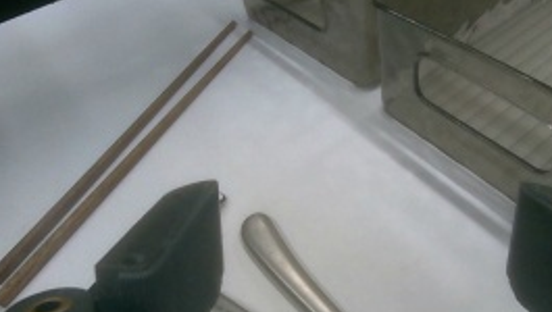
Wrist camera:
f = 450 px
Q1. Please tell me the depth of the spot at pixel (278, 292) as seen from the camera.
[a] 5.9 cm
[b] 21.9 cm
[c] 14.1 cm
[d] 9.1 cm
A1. b

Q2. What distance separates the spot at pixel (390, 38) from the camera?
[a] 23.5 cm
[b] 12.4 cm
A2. a

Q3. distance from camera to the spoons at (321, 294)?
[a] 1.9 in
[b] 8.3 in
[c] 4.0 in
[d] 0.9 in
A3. b

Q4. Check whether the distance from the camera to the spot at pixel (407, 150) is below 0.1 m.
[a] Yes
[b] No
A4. b

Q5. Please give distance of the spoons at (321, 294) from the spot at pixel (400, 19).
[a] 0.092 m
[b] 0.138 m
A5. b

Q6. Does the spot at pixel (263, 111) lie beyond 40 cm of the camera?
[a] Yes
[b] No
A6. b

